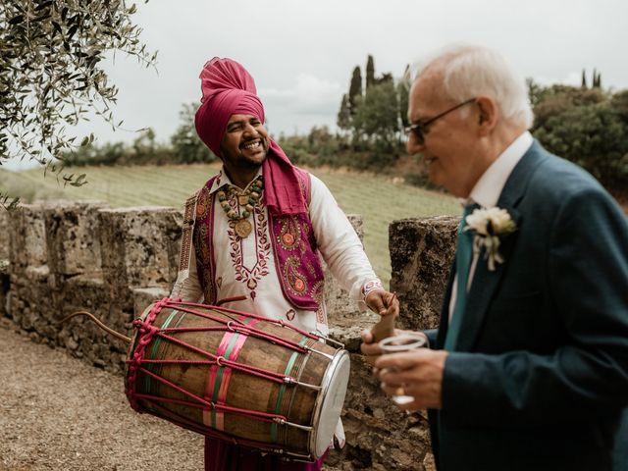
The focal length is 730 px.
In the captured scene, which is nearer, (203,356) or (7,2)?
(203,356)

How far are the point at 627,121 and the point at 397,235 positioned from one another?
3399 cm

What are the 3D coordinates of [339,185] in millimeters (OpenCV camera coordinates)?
(653, -1294, 19031)

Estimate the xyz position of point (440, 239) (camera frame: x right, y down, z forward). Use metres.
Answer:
(0.65, 0.02, 3.75)

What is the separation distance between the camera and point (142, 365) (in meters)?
2.80

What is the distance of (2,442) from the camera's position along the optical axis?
5555 mm

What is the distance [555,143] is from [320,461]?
32546 mm

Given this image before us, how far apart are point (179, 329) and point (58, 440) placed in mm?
3420

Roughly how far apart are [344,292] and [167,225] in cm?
226

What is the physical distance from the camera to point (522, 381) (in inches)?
59.3

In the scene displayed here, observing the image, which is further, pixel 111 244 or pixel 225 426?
pixel 111 244

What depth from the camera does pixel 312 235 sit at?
320cm

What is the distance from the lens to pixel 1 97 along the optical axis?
3.46 m

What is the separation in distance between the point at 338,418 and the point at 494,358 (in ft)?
4.41

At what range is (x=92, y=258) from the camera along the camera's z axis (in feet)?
26.7

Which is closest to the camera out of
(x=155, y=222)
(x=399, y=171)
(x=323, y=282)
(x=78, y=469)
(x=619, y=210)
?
(x=619, y=210)

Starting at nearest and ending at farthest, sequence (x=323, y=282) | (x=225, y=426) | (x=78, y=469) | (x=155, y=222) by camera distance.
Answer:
(x=225, y=426), (x=323, y=282), (x=78, y=469), (x=155, y=222)

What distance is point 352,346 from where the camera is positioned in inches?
177

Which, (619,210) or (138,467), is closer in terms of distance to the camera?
(619,210)

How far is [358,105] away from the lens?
132 feet

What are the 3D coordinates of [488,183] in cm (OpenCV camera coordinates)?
(41, -12, 170)

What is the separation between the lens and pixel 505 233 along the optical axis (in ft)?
5.18

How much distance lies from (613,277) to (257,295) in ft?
5.84
